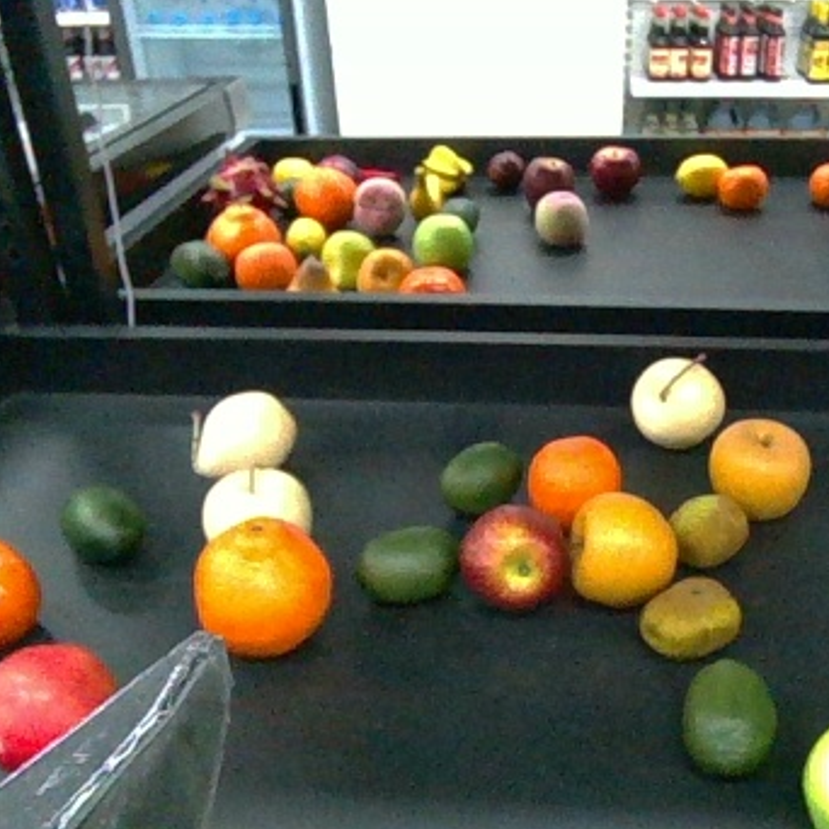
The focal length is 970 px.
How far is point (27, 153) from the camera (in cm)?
96.8
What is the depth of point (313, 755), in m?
0.61
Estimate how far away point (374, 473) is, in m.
0.89
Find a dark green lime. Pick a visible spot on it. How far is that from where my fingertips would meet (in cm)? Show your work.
Where the fingertips would meet: at (611, 672), depth ≈ 10.0 cm
Dark green lime: at (725, 711), depth ≈ 58.8 cm
Ahead = object depth − fingertip depth = 58.8 − 10.0 = 48.8 cm
Right of the fingertips ≈ 10.8 cm
Down from the fingertips ≈ 13.4 cm
Distance = √(ahead² + right² + down²) = √(48.8² + 10.8² + 13.4²) = 51.7 cm
